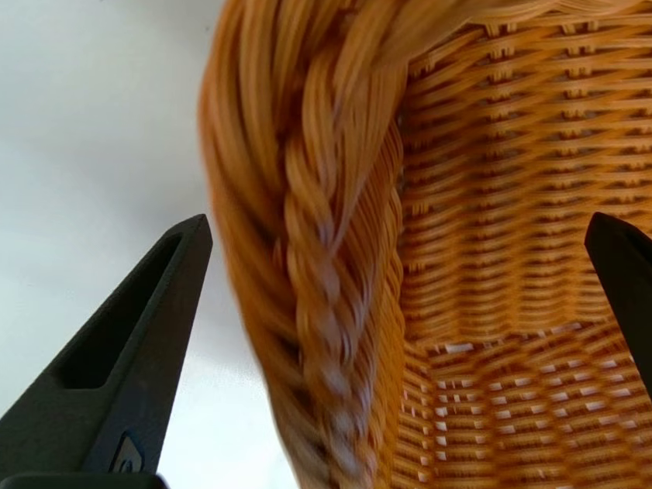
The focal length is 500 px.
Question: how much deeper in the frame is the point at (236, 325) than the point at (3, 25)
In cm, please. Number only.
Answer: 6.9

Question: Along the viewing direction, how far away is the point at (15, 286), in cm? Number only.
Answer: 17.6

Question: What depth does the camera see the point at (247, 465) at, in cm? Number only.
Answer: 25.6

